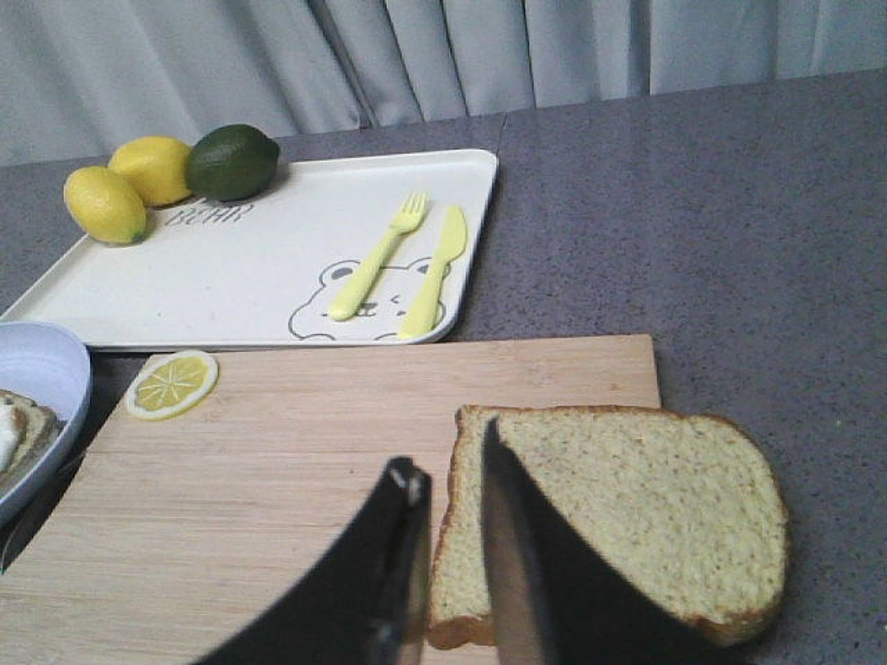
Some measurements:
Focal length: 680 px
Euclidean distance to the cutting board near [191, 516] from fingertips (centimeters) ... 28.1
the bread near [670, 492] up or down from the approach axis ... down
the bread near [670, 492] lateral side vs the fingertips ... right
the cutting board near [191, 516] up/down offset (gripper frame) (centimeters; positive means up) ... -15.0
